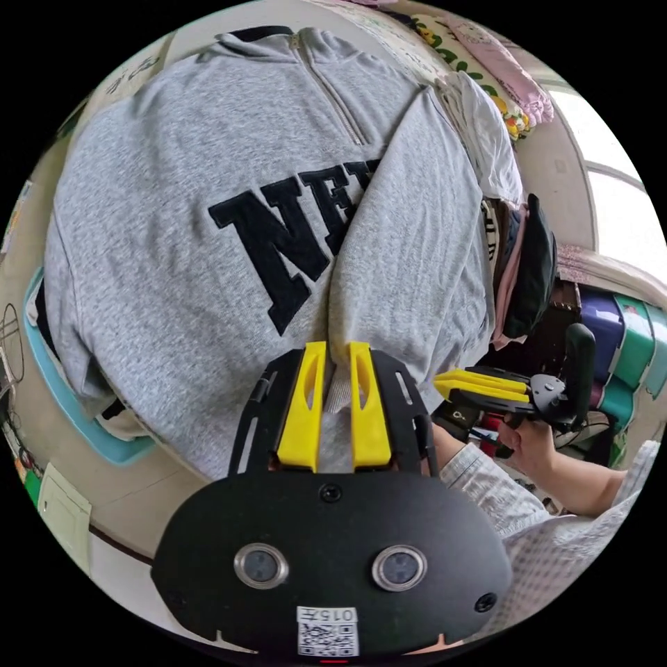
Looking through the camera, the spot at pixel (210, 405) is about 0.128 m away.
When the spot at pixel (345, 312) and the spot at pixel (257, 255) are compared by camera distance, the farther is the spot at pixel (345, 312).
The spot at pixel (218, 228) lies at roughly 0.099 m from the camera.
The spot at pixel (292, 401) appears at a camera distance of 0.081 m.
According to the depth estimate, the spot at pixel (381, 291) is 0.169 m from the camera.
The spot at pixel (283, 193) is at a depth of 0.111 m.
